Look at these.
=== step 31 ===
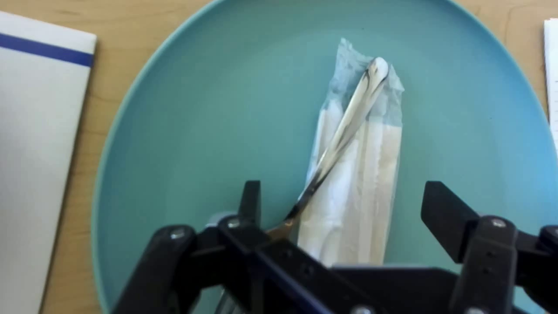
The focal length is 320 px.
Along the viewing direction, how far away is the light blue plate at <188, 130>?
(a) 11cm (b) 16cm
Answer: b
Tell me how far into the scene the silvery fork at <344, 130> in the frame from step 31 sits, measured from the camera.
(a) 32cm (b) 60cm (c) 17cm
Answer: c
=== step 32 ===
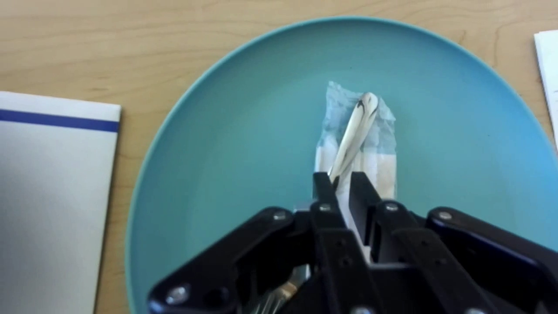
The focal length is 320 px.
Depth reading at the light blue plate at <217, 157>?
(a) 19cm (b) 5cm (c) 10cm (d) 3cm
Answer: a
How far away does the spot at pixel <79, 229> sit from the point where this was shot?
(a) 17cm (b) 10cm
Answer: a
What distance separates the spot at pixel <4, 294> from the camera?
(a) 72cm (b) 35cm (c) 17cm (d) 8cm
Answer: c
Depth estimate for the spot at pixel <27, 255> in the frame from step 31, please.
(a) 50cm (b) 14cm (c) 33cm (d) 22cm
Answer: b
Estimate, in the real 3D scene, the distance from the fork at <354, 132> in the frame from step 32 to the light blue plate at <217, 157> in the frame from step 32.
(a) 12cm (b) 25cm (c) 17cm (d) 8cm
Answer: d
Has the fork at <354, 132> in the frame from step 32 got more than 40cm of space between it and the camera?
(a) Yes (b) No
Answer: b
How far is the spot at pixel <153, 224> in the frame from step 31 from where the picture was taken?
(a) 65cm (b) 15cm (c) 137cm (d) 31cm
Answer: b
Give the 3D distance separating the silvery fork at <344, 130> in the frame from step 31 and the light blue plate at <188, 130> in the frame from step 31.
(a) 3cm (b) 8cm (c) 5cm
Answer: b
